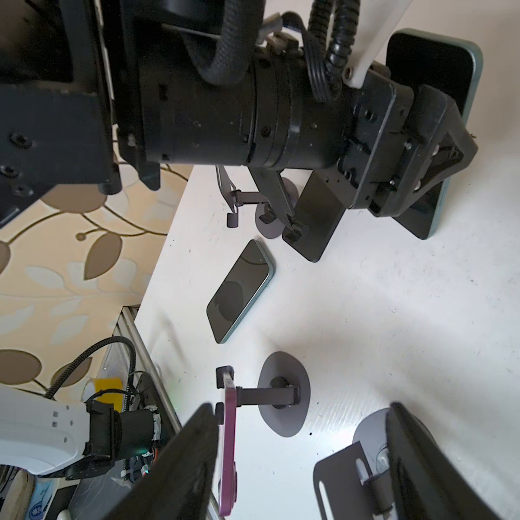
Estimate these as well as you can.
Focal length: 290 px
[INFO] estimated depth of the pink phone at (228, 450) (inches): 7.4
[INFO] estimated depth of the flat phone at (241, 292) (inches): 16.6
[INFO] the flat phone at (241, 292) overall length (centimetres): 14.8
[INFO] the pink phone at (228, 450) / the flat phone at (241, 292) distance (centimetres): 24.6
